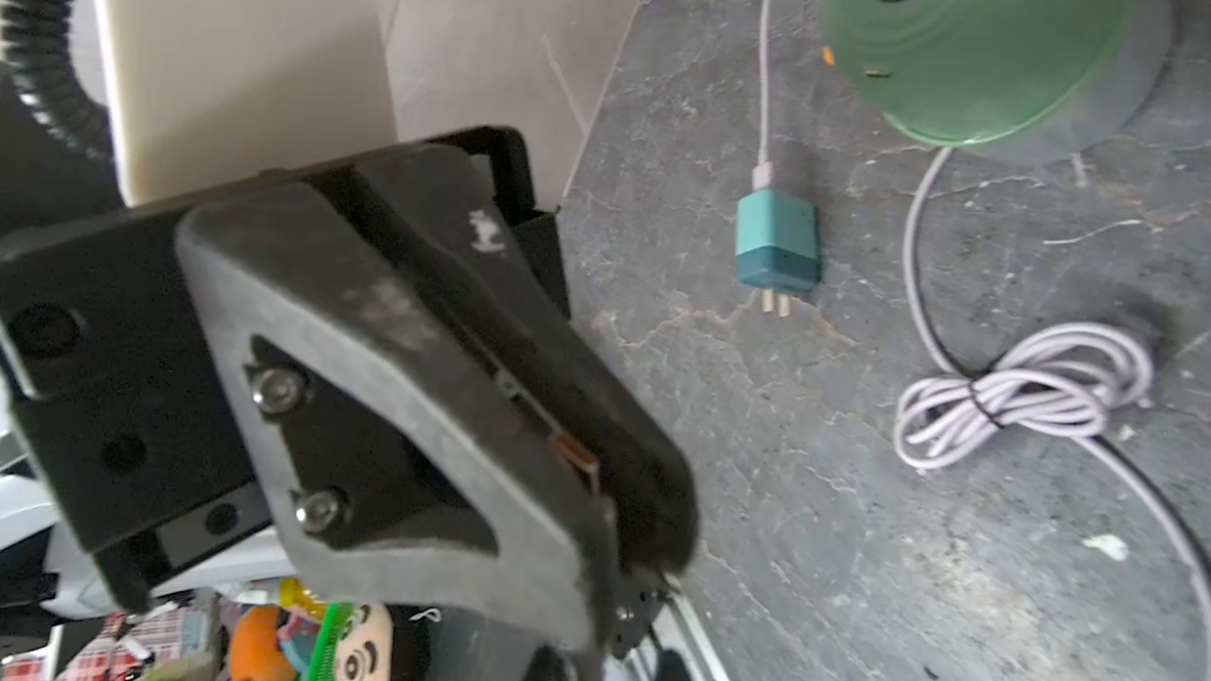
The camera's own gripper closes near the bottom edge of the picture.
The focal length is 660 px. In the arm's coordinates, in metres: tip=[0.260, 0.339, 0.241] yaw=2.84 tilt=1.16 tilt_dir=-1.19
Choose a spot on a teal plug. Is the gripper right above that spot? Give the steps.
Teal plug: pixel (775, 242)
Where the gripper would land: (1181, 608)
Offset right in the picture ≈ -0.127 m
Offset up in the picture ≈ 0.159 m
Picture right, in the arm's axes = (cos(yaw), sin(yaw)) = (cos(2.84), sin(2.84)) = (-0.955, 0.297)
Picture up, in the arm's axes = (-sin(yaw), cos(yaw)) = (-0.297, -0.955)
Move = offset right × picture right + offset up × picture up = -0.127 × (-0.955, 0.297) + 0.159 × (-0.297, -0.955) = (0.074, -0.190) m
New position = tip + move = (0.260, 0.339) + (0.074, -0.190) = (0.334, 0.149) m
Distance to move = √(0.074² + (-0.190)²) = 0.204 m
Lined up (within 0.02 m)? 0.204 ≥ 0.02, so no
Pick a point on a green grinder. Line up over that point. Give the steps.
Green grinder: pixel (996, 6)
Where the gripper would land: (1181, 608)
Offset right in the picture ≈ 0.025 m (as if seen from straight overhead; perspective puts the point's pixel left of the landing spot)
Offset up in the picture ≈ 0.152 m
Picture right, in the arm's axes = (cos(yaw), sin(yaw)) = (cos(2.84), sin(2.84)) = (-0.955, 0.297)
Picture up, in the arm's axes = (-sin(yaw), cos(yaw)) = (-0.297, -0.955)
Move = offset right × picture right + offset up × picture up = 0.025 × (-0.955, 0.297) + 0.152 × (-0.297, -0.955) = (-0.069, -0.138) m
New position = tip + move = (0.260, 0.339) + (-0.069, -0.138) = (0.191, 0.201) m
Distance to move = √((-0.069)² + (-0.138)²) = 0.154 m
Lined up already (within 0.02 m)? 0.154 ≥ 0.02, so no
